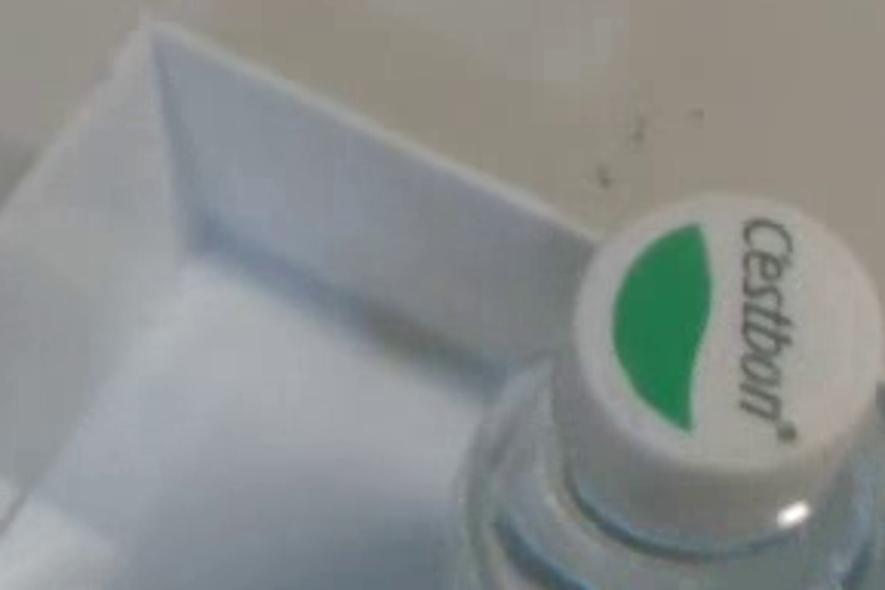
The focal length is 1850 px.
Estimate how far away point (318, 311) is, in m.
0.397
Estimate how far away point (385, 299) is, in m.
0.392
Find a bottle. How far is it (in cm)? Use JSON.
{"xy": [674, 487], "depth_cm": 19.0}
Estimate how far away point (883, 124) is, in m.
0.414
